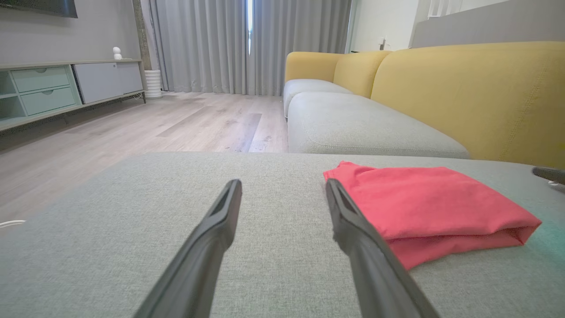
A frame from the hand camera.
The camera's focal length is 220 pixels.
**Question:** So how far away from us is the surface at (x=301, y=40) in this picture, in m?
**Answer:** I'd say 3.229 metres.

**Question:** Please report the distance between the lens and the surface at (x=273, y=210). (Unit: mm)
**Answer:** 274 millimetres, roughly.

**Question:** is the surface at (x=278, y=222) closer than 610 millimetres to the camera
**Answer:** Yes.

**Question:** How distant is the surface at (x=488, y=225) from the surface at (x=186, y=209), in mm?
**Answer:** That's roughly 347 millimetres.

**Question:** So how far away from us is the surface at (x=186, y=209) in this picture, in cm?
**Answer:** About 27.1 centimetres from the camera.

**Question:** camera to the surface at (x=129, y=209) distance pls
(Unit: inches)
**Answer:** About 10.7 inches.

